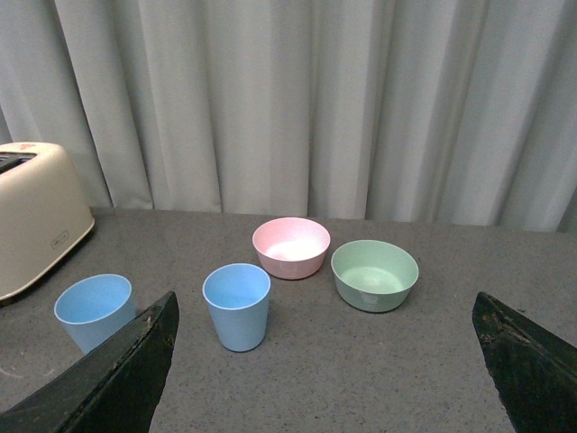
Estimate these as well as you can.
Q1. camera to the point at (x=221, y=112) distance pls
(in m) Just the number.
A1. 0.626

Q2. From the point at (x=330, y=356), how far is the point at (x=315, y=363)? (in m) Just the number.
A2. 0.020

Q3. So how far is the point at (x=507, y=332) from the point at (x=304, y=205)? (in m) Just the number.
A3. 0.626

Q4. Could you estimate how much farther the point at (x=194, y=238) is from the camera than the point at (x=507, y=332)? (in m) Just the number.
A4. 0.555

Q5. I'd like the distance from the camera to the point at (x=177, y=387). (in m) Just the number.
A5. 0.385

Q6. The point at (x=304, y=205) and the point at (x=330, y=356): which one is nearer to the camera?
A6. point at (x=330, y=356)

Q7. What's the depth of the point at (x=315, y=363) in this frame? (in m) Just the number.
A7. 0.410

